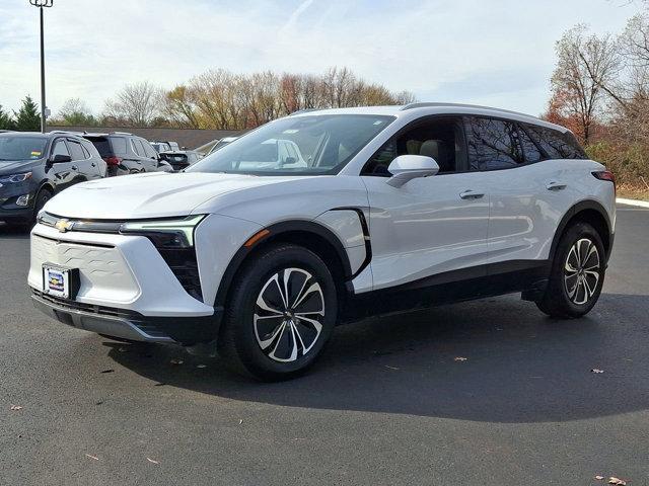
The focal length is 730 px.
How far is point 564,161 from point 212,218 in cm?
360

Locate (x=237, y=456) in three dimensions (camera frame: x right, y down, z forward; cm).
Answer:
(-40, 98, 335)

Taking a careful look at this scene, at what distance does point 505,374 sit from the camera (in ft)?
15.6

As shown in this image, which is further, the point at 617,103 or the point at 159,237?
the point at 617,103

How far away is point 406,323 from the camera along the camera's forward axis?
616 centimetres

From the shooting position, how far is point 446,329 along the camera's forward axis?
5.99m

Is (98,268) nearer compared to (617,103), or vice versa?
(98,268)

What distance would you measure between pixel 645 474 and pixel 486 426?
80 centimetres

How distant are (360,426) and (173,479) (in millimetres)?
1047

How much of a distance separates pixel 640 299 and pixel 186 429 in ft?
17.8

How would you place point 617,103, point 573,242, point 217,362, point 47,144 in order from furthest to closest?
1. point 617,103
2. point 47,144
3. point 573,242
4. point 217,362

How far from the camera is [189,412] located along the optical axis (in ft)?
12.8

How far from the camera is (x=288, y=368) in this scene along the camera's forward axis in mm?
4426

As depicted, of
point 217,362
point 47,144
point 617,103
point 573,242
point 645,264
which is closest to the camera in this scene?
point 217,362

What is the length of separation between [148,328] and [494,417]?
1.94 meters

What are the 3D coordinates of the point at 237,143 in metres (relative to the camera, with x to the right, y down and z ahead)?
(-0.69, -0.80, 5.81)

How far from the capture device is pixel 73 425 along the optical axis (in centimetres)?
369

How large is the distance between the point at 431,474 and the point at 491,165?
307cm

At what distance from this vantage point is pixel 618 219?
58.5 ft

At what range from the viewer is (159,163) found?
18969 millimetres

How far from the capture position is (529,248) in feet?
19.3

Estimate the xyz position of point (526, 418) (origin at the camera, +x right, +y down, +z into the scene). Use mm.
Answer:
(1088, 946, 3916)

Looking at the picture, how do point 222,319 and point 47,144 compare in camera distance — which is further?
point 47,144
